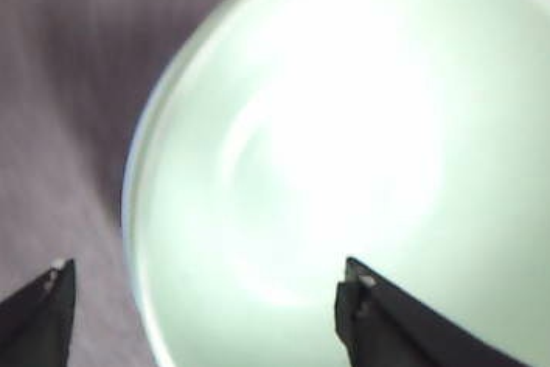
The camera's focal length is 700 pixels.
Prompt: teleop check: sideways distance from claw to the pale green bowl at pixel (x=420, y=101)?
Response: 0.073 m to the right

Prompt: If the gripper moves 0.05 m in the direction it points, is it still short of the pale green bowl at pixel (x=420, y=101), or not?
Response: Yes

